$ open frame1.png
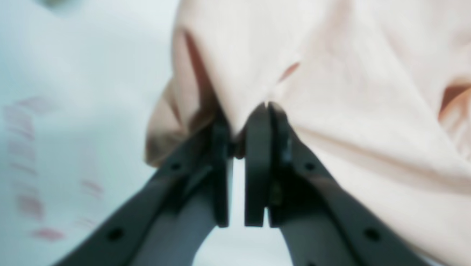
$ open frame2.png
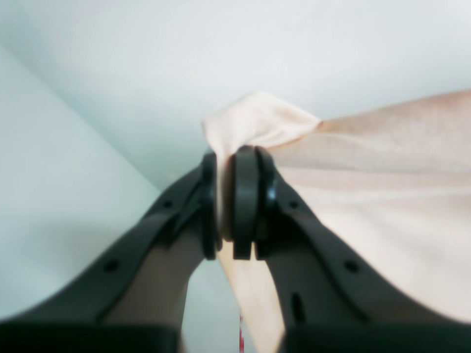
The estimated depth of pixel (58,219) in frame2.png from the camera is 55.4 centimetres.
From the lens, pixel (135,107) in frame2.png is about 61.0 centimetres away.
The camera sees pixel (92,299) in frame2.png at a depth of 5.3 centimetres.
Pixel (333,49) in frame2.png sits 46.8 centimetres from the camera.
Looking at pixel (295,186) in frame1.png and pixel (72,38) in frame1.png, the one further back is pixel (72,38) in frame1.png.
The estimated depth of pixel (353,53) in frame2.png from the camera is 46.9 centimetres.
